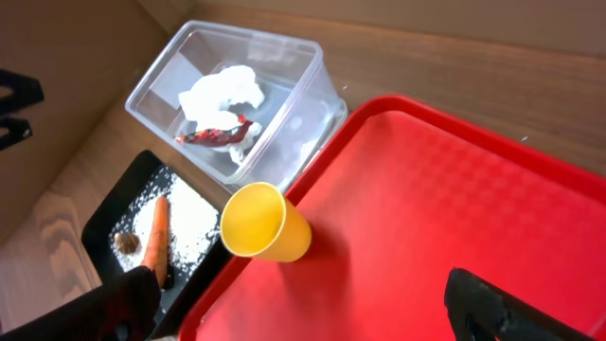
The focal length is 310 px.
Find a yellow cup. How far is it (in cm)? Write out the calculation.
Position in the image: (266, 231)
Edge pixels: (221, 215), (308, 226)
Apparent span = √((308 - 221)² + (226 - 215)²) = 88 px
Physical span ≈ 9.4 cm
Distance = focal length × physical span / apparent span = 310 × 9.4 / 88 = 33.1 cm
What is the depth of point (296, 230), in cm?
31.1
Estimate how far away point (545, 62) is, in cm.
32.4
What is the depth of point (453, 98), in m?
0.35
